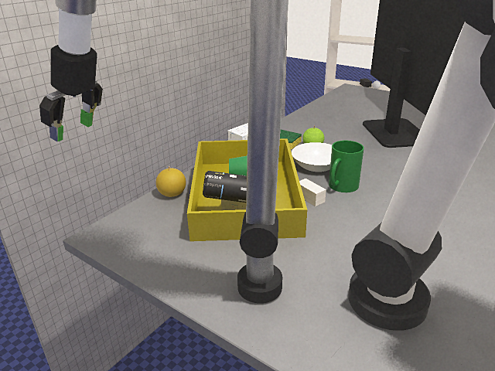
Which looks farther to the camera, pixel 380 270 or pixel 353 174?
pixel 353 174

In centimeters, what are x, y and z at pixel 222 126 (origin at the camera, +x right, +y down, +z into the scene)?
(-10.9, -25.6, 185.8)

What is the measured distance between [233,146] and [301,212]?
1.313 ft

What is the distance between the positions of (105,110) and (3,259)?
1463mm

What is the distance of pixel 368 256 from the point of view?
0.704 meters

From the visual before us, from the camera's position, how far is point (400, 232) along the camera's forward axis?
26.15 inches

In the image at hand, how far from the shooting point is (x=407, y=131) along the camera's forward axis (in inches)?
57.30

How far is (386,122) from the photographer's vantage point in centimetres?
146.0

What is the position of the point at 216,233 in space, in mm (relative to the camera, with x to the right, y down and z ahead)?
(-69, 107, 952)

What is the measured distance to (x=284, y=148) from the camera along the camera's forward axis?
49.78 inches

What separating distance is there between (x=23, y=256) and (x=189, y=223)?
2.097 feet

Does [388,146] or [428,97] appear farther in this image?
[388,146]

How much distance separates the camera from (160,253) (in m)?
0.924

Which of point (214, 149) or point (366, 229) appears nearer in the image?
point (366, 229)

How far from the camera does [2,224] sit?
118.6 centimetres

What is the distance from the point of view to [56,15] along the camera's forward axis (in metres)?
1.141

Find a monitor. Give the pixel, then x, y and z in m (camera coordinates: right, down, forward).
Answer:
[415, 60], at (0.504, -0.374, 1.285)

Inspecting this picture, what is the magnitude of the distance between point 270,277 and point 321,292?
0.107m

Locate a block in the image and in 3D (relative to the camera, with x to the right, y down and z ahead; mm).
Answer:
(312, 192), at (162, 18, 1065)
